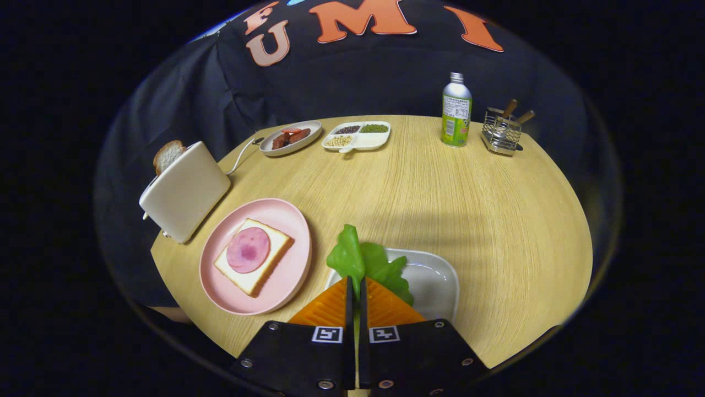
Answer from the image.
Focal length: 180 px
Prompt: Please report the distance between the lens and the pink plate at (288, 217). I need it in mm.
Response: Its depth is about 255 mm.

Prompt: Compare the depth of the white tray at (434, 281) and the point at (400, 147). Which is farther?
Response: The point at (400, 147), I'd say.

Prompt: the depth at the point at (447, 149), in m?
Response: About 0.325 m from the camera.

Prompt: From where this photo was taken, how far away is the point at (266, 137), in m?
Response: About 0.606 m.

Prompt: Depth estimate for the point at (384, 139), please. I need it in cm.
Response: Roughly 36.9 cm.

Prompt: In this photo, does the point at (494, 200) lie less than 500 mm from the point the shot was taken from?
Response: Yes.

